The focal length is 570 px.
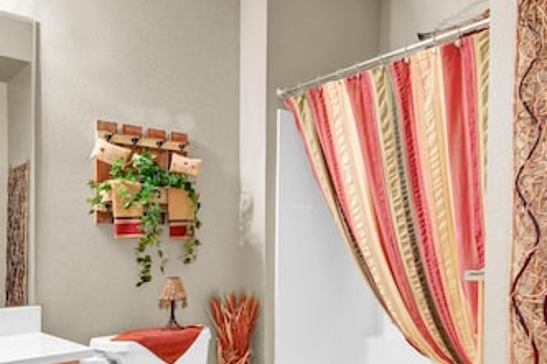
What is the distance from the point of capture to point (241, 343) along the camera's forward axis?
2.76 m

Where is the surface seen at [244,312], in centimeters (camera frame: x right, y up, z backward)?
(-14, -64, -278)

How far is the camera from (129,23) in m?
2.69

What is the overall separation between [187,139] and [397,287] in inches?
47.4

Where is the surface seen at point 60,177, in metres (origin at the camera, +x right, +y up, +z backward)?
(-0.85, 0.01, -2.47)

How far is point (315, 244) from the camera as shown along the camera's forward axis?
2.98 m

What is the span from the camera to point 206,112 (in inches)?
114

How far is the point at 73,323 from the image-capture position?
96.1 inches

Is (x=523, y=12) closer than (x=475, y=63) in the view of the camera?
Yes

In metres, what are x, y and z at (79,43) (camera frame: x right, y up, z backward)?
(-0.78, 0.56, -2.55)

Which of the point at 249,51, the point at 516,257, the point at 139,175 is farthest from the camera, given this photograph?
the point at 249,51

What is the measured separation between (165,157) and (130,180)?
25cm

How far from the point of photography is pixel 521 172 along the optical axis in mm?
1424

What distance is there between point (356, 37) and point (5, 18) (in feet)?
5.72

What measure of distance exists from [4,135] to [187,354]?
3.62 ft

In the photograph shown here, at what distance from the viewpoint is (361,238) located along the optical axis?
2542mm

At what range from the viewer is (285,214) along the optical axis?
9.49 ft

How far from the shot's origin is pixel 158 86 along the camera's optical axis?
2747mm

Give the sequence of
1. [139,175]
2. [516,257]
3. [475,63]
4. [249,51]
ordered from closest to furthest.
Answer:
[516,257] → [475,63] → [139,175] → [249,51]

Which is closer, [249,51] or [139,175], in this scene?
[139,175]

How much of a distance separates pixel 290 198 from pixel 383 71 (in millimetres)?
834

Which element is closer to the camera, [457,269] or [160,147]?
[457,269]

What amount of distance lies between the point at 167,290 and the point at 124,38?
1116mm
